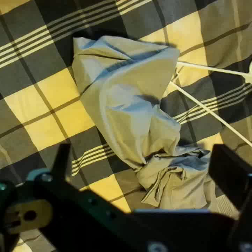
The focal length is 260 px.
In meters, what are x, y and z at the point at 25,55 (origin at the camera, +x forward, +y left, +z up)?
(0.523, 0.212, 0.151)

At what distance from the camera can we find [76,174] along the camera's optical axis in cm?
66.4

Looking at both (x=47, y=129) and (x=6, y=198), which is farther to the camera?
(x=47, y=129)

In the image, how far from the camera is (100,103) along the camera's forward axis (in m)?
0.522

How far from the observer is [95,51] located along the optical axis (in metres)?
0.509

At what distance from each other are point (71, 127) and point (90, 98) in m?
0.121

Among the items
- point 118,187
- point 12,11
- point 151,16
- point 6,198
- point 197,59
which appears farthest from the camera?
point 118,187

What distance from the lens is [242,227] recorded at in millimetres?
83

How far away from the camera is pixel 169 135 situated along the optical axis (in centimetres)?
57.3

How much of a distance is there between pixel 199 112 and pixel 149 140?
0.168 metres

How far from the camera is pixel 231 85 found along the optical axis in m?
0.664

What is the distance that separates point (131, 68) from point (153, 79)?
2.95 inches

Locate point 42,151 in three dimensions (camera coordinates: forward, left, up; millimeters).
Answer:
(617, 207, -65)

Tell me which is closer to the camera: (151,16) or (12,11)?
(12,11)

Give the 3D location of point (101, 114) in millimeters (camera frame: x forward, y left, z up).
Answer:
(534, 53, 23)

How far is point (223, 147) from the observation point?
0.158 metres

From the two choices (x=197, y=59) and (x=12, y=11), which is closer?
(x=12, y=11)

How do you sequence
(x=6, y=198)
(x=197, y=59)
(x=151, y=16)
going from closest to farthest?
1. (x=6, y=198)
2. (x=151, y=16)
3. (x=197, y=59)

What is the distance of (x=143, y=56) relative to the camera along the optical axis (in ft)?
1.830

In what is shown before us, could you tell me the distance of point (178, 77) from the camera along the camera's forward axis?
63.2cm

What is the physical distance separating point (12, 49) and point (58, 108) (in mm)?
161

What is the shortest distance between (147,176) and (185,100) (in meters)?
0.210

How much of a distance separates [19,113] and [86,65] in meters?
0.199
